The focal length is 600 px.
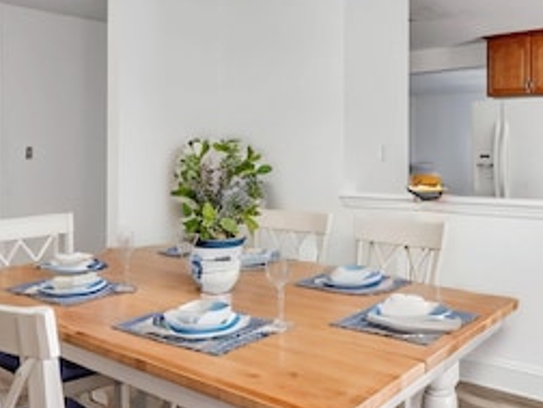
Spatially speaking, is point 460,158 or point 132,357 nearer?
point 132,357

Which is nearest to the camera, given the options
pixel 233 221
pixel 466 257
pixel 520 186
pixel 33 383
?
pixel 33 383

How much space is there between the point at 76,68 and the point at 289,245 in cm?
333

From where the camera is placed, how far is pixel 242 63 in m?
3.74

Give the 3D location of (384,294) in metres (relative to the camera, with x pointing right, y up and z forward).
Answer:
(0.35, -0.27, 1.83)

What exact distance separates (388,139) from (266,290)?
82.3 inches

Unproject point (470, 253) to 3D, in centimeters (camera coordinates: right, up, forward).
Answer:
(98, -23, 290)

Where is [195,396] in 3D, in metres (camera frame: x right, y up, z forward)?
(-0.15, -0.38, 1.26)

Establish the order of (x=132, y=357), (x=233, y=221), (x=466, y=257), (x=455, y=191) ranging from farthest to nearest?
(x=455, y=191) → (x=466, y=257) → (x=233, y=221) → (x=132, y=357)

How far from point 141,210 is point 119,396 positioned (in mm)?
1529

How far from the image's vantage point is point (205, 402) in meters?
1.24

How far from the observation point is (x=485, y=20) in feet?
16.4

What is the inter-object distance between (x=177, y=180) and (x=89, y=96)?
2533mm

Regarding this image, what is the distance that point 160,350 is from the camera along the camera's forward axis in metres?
1.35

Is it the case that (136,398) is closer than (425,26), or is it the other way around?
(136,398)

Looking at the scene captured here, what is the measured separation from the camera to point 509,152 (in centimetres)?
511

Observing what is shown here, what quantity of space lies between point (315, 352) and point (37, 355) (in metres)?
0.60

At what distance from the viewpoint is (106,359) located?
4.75 feet

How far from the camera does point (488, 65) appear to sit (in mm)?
5756

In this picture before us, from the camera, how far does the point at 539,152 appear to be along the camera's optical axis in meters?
5.00

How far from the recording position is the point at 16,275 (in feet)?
6.96

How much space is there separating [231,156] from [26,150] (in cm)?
257
